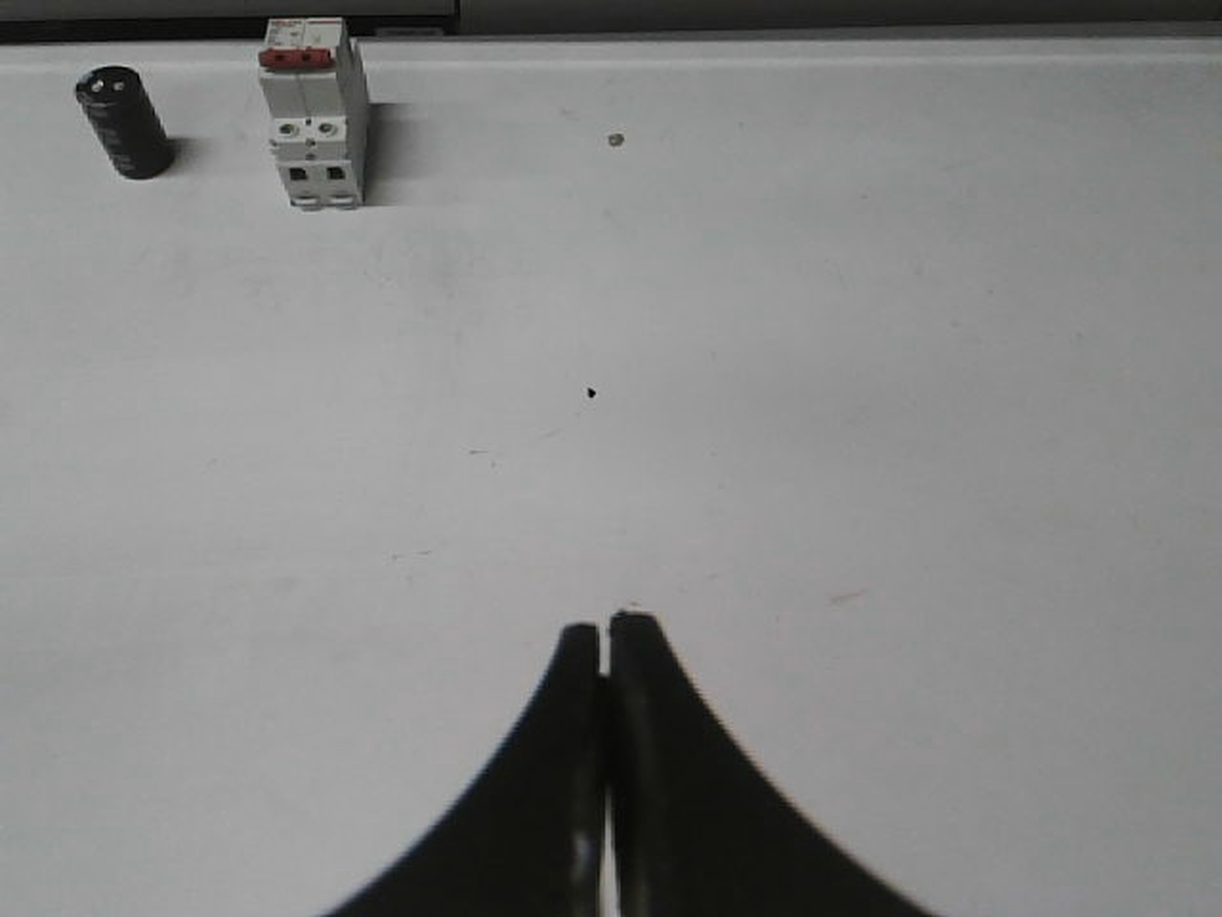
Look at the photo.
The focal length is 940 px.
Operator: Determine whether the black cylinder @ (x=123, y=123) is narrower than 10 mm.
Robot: No.
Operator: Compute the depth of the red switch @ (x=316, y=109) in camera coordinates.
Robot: 44.0 cm.
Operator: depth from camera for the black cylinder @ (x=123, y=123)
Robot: 45.0 cm.
